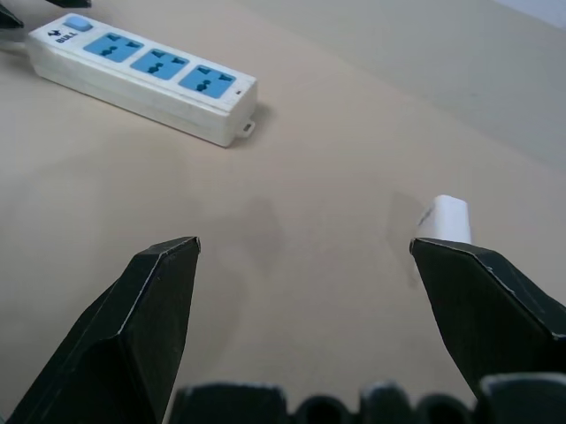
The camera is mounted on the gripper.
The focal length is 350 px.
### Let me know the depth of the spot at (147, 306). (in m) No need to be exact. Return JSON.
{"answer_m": 0.06}

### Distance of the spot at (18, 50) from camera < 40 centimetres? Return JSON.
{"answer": true}

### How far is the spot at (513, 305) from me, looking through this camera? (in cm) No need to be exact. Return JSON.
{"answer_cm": 6}

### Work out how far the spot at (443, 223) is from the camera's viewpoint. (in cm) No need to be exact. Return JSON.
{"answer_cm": 20}

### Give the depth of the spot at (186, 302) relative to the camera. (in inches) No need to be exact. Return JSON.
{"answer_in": 4}

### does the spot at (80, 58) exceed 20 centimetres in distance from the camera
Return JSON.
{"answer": true}

